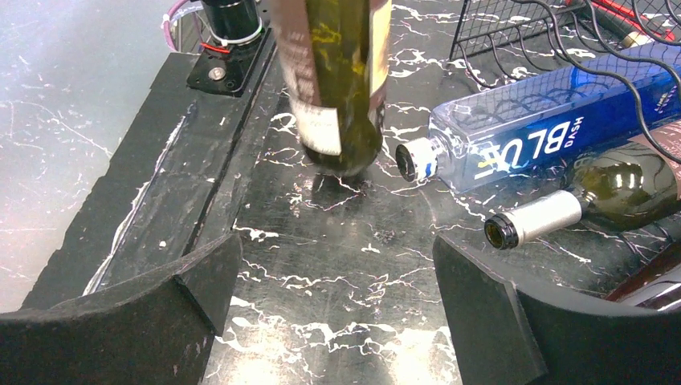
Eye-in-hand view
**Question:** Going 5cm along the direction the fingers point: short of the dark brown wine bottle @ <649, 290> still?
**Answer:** no

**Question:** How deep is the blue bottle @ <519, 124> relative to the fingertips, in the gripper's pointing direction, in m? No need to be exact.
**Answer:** Close to 0.14m.

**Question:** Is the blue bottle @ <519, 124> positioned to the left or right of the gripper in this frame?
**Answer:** Looks like right.

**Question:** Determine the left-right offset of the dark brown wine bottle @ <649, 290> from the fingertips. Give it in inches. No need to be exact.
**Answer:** Roughly 9in right.

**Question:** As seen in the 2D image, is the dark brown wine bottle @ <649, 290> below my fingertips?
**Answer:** Yes.

